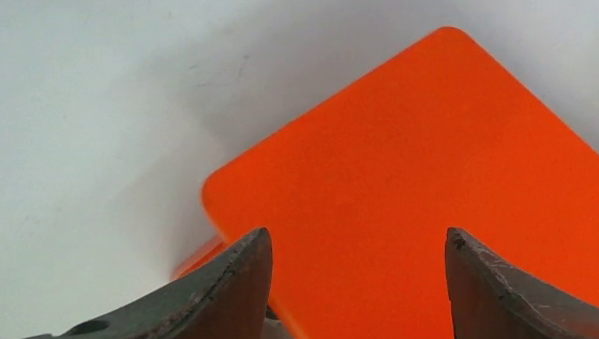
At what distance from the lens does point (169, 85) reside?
0.32m

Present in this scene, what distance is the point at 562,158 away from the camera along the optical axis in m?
0.26

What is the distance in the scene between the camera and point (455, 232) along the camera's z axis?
0.14 m

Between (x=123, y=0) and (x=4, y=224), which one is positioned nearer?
(x=4, y=224)

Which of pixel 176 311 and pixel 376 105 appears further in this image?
pixel 376 105

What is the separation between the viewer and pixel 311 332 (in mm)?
213

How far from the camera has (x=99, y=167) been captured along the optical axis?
0.30 metres

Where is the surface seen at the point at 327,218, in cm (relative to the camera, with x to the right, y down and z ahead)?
(1.5, 2.5, 23.6)

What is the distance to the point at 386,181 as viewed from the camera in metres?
0.25

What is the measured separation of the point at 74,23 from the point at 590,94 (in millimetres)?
449

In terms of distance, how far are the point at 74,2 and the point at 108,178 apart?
11.0cm

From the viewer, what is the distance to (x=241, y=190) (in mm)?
242

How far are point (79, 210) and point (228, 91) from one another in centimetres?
11.8

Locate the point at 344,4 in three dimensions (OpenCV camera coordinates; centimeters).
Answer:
(3.6, -12.7, 35.9)

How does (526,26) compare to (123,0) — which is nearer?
(123,0)

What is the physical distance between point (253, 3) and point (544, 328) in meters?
0.31

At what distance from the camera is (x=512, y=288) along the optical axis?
3.47 inches

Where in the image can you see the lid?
(462, 172)
